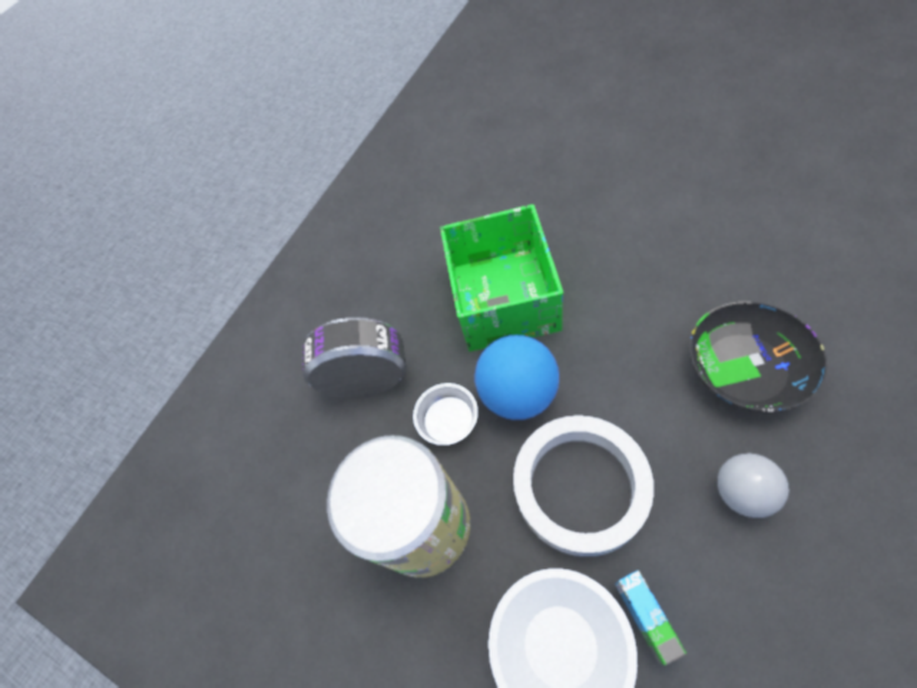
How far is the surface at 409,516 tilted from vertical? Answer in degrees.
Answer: 90
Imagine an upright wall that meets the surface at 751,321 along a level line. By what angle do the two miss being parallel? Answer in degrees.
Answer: 41
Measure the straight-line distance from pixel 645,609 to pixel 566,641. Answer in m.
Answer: 0.057
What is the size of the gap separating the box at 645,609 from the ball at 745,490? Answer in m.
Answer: 0.080
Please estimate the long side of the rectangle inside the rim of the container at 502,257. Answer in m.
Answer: 0.097
